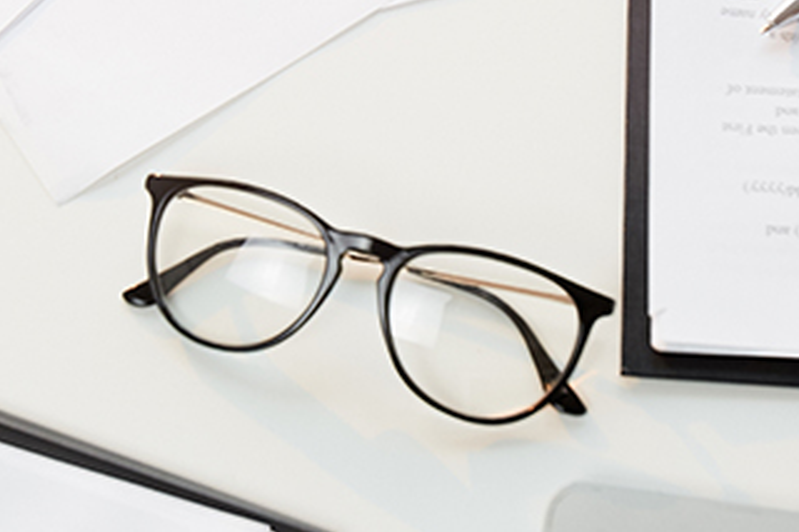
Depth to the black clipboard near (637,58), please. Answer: Somewhere near 70.3 cm.
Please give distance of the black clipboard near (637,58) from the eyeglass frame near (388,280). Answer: Roughly 11.3 cm.
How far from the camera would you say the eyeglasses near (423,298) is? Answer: Approximately 67.7 cm.
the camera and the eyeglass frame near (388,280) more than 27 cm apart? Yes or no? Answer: yes
